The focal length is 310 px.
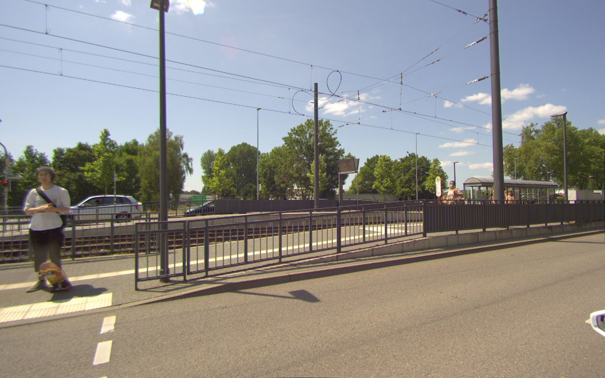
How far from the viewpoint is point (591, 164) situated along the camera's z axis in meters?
71.7

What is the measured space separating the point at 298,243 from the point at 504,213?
750 cm

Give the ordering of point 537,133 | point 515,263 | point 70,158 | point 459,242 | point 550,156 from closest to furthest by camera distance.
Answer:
point 515,263 → point 459,242 → point 70,158 → point 550,156 → point 537,133

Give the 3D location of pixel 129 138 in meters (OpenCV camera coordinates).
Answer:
(-39.84, -11.55, 70.42)

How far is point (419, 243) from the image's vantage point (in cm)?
791

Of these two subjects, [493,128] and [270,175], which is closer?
[493,128]

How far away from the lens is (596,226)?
13534 mm

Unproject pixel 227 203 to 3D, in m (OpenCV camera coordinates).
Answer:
(-4.57, 0.68, 18.39)

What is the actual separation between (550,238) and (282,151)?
5519cm

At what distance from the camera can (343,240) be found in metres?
7.55

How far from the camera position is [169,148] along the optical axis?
55925 millimetres

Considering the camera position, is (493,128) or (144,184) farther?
(144,184)

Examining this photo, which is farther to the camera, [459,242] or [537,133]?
[537,133]

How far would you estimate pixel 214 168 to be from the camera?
35.8m

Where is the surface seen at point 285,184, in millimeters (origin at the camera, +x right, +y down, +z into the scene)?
(-3669, -1286, 59686)

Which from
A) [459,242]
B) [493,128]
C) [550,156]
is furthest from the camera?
[550,156]

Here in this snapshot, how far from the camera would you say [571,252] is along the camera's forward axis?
25.9 feet

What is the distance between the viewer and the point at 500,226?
33.8 feet

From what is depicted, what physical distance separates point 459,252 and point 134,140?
253ft

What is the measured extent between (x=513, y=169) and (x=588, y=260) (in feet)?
247

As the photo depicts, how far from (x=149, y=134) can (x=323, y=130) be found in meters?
32.7

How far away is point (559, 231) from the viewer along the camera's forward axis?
38.1ft

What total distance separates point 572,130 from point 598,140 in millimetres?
15353
